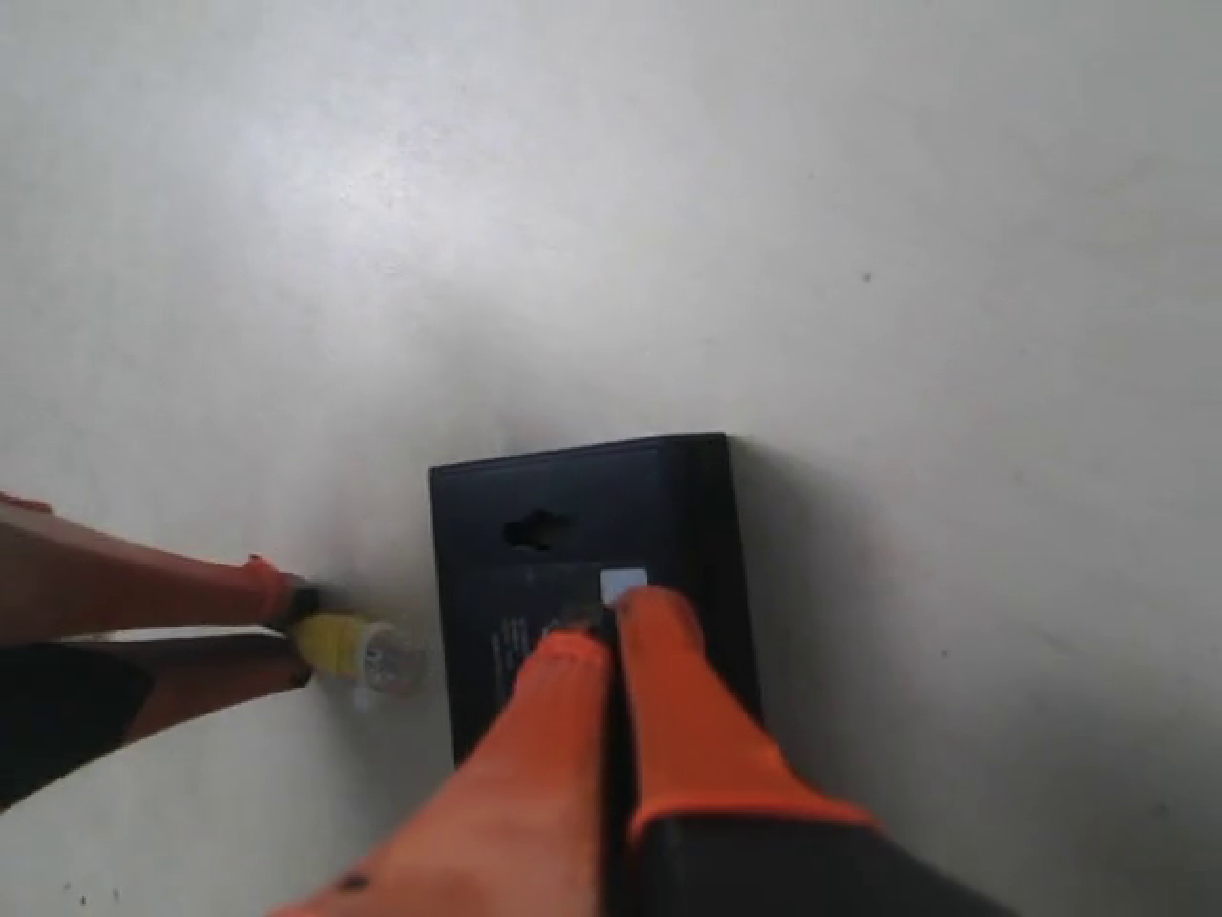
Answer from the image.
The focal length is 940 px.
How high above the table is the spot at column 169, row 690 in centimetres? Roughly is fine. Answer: 4
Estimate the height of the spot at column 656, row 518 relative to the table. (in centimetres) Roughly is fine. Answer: 2
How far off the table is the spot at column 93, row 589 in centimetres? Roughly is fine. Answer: 6
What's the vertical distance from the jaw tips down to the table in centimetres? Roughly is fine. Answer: 5
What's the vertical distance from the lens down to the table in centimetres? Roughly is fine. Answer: 16
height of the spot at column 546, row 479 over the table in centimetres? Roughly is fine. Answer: 2
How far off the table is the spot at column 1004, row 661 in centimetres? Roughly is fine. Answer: 0
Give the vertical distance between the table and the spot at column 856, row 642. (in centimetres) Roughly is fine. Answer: 0
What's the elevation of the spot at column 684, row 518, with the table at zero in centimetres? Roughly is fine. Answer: 2
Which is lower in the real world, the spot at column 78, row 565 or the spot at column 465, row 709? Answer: spot at column 465, row 709
